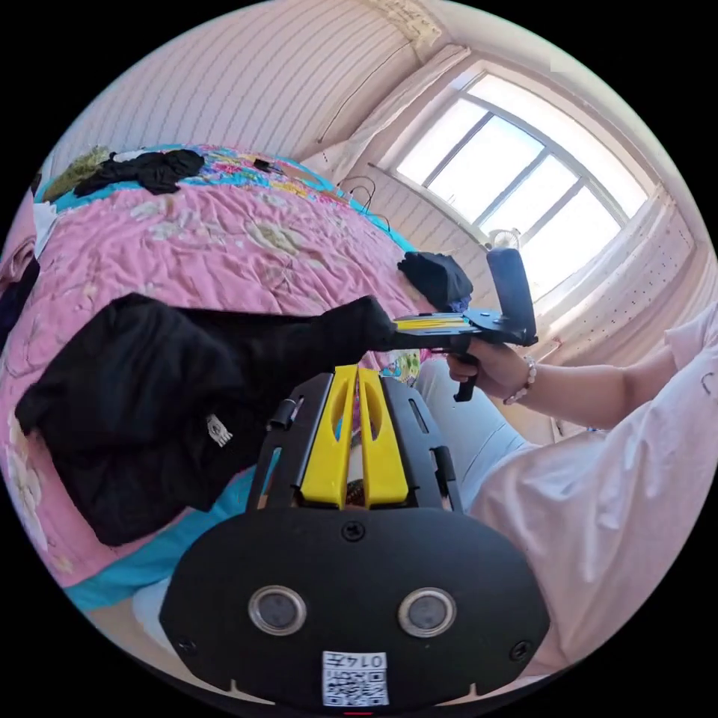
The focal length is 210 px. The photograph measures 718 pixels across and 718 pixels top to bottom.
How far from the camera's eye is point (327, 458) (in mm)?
71

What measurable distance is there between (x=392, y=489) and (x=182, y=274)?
457 millimetres

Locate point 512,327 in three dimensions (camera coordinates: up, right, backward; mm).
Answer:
(42, 168, -198)

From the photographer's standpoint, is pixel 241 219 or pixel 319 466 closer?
pixel 319 466

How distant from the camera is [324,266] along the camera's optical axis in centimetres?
53.4

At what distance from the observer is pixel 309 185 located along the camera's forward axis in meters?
1.089

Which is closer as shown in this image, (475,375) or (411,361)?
(475,375)

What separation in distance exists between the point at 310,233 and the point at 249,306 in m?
0.445

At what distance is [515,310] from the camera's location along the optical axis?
202mm

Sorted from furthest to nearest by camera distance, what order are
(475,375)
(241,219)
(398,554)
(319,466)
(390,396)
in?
1. (241,219)
2. (475,375)
3. (390,396)
4. (319,466)
5. (398,554)

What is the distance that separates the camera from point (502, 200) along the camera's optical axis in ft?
4.442

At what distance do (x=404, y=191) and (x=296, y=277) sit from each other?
2052mm

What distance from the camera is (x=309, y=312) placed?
1.345ft

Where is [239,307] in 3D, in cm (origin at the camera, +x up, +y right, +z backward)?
(10.2, -21.2, -32.2)

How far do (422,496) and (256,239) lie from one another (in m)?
0.627

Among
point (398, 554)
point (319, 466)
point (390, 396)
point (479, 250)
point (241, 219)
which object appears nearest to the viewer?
point (398, 554)

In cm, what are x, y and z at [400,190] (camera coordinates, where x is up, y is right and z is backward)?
(178.0, 39.2, -167.7)

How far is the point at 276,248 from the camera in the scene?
481 millimetres

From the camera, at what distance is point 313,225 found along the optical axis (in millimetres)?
674

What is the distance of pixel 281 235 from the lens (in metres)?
0.531

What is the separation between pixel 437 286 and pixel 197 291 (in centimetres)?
79.6

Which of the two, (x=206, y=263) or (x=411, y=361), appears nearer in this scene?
(x=206, y=263)

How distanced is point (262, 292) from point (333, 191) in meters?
1.325
